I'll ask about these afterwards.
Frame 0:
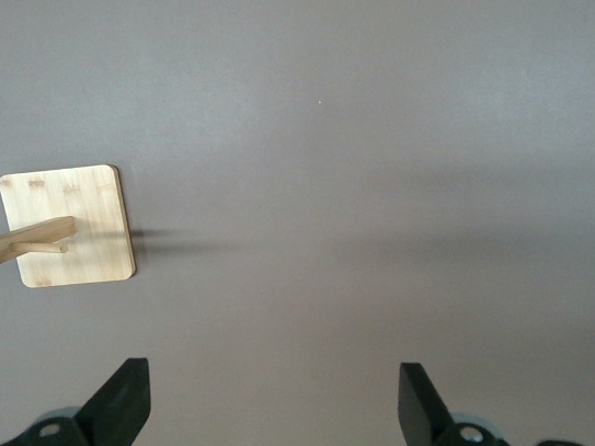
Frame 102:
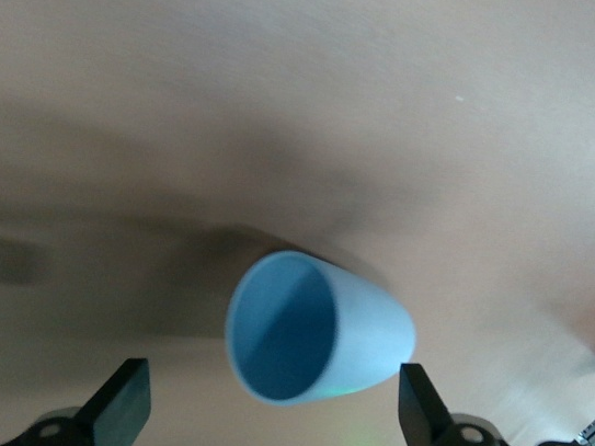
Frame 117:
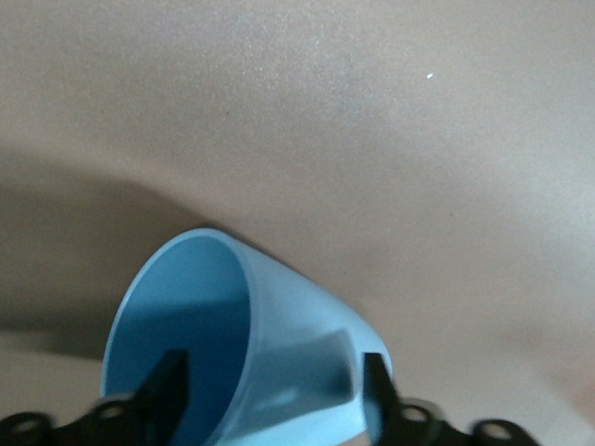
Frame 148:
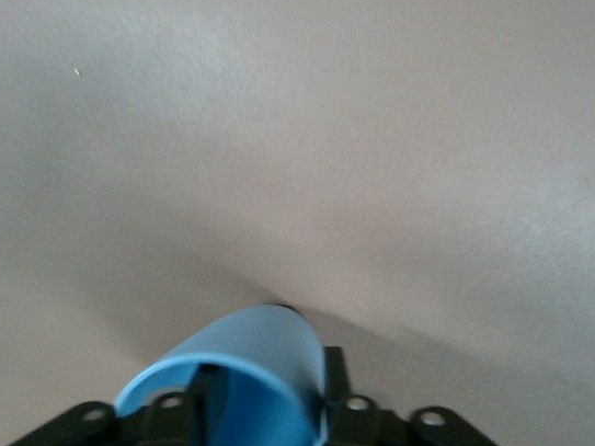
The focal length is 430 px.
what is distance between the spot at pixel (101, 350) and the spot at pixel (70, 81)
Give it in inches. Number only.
6.2
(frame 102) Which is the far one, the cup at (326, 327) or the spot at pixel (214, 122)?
cup at (326, 327)
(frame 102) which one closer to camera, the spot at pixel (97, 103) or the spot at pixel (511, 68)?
spot at pixel (97, 103)
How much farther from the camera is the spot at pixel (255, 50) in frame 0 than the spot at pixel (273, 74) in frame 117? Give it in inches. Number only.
15.3
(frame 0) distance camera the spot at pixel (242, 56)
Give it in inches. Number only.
21.5
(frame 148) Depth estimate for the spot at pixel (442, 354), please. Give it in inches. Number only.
9.0
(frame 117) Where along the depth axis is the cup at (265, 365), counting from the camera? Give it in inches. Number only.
4.7
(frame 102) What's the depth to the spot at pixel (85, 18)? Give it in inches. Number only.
5.7
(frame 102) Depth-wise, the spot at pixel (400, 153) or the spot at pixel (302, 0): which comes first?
spot at pixel (302, 0)
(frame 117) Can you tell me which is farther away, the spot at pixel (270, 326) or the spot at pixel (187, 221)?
spot at pixel (187, 221)
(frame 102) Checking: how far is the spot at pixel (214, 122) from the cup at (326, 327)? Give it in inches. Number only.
6.4
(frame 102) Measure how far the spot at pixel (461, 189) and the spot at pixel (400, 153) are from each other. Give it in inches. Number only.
2.8
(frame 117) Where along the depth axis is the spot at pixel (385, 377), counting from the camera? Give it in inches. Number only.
5.3
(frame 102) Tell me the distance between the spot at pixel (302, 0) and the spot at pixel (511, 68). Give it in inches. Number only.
5.7
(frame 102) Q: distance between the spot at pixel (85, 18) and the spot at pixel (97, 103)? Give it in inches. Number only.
1.2
